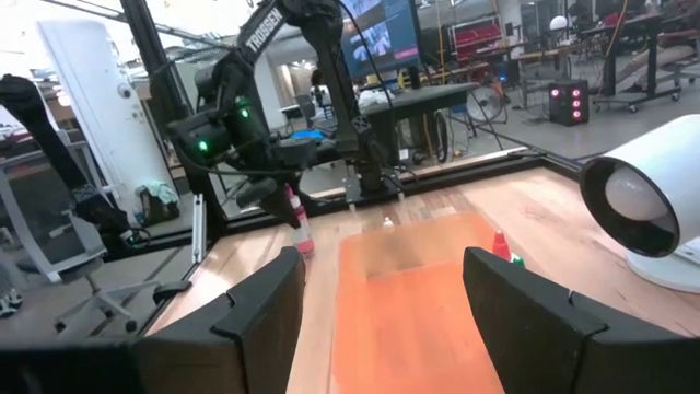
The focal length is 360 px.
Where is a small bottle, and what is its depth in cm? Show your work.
Location: (302, 239)
Edges: (290, 188), (307, 257)
Size in pixels = √((307 - 290)² + (257 - 188)²) = 71 px
Real size ≈ 12.2 cm
Depth = focal length · real size / size in pixels = 360 · 12.2 / 71 = 61.9 cm
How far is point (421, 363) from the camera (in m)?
0.330
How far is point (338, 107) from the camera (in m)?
0.693
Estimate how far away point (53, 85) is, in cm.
361.4
